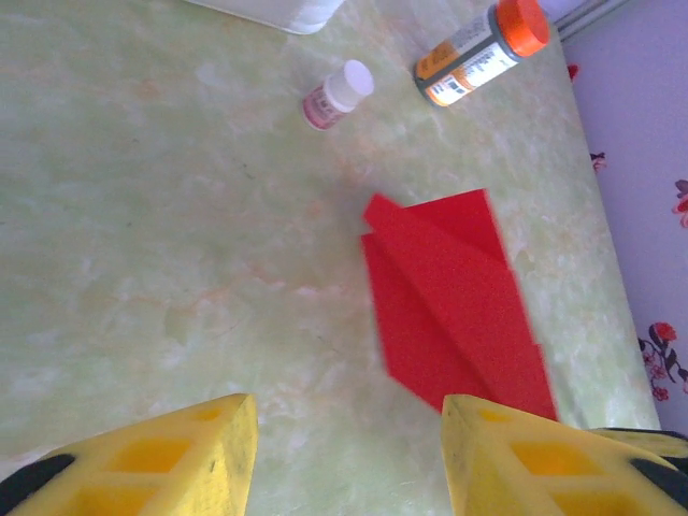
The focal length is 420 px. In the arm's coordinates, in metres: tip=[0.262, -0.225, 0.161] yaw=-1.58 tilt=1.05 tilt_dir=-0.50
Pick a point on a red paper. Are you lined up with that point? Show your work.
Red paper: pixel (453, 321)
Going straight down, the gripper lands at: (157, 400)
Error right in the image: about 0.140 m
Error up in the image: about 0.047 m
Image right, in the arm's axes = (cos(yaw), sin(yaw)) = (cos(-1.58), sin(-1.58)) = (-0.009, -1.000)
Image up, in the arm's axes = (-sin(yaw), cos(yaw)) = (1.000, -0.009)
Move = error right * image right + error up * image up = 0.140 * (-0.009, -1.000) + 0.047 * (1.000, -0.009) = (0.046, -0.140) m
Target = tip + move = (0.262, -0.225) + (0.046, -0.140) = (0.308, -0.365) m
Length of the move = sqrt(0.046^2 + (-0.140)^2) = 0.147 m
Lined up (within 0.02 m)? 0.147 >= 0.02, so no
